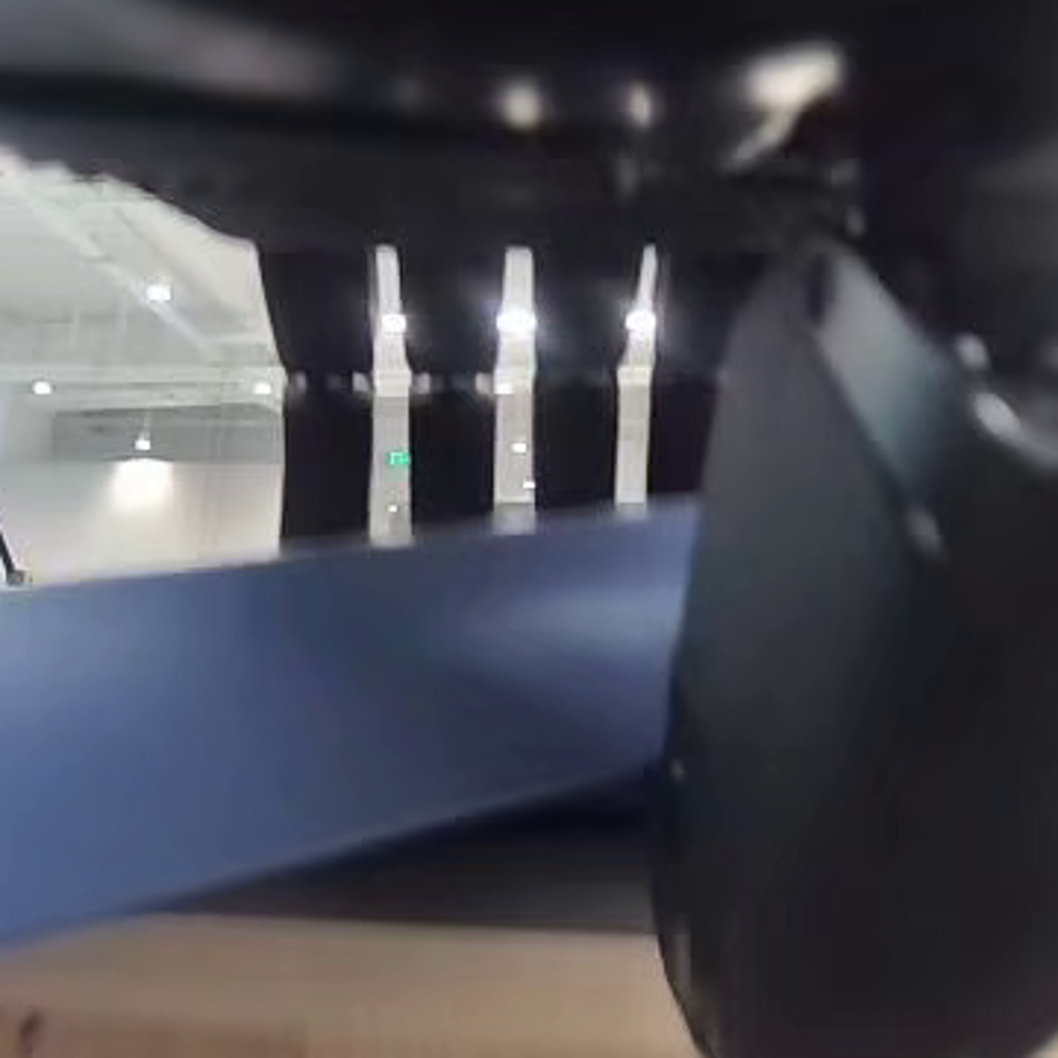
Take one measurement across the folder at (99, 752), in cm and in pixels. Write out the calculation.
True span: about 2.6 cm
Edges: (78, 582), (120, 911)
Span in pixels = sqrt((120 - 78)^2 + (911 - 582)^2) = 332 px
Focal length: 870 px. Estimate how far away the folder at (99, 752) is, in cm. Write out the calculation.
Distance from the camera = focal length * true span / span in pixels = 870 * 2.6 / 332 = 6.8 cm
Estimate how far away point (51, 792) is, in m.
0.068
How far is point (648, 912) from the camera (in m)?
0.071
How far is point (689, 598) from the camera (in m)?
0.062
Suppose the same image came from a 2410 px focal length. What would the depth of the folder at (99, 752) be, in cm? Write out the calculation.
Distance from the camera = focal length * true span / span in pixels = 2410 * 2.6 / 332 = 18.9 cm
